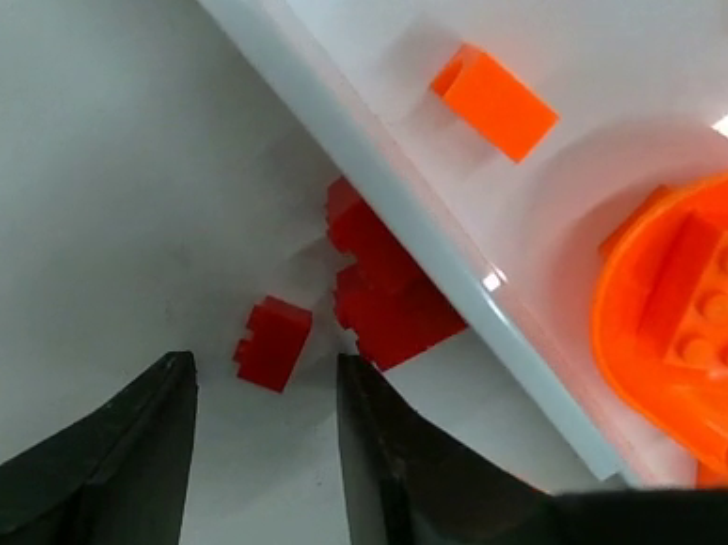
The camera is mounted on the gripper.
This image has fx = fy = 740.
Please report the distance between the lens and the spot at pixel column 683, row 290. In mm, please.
I'd estimate 124 millimeters.
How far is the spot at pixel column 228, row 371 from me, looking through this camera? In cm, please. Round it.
Roughly 15 centimeters from the viewpoint.
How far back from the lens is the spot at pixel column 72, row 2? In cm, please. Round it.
Around 12 centimeters.
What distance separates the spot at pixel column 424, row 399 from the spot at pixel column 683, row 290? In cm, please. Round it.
roughly 5 centimeters
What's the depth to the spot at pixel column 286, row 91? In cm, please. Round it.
Somewhere near 9 centimeters.
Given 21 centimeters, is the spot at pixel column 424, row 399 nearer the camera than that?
yes
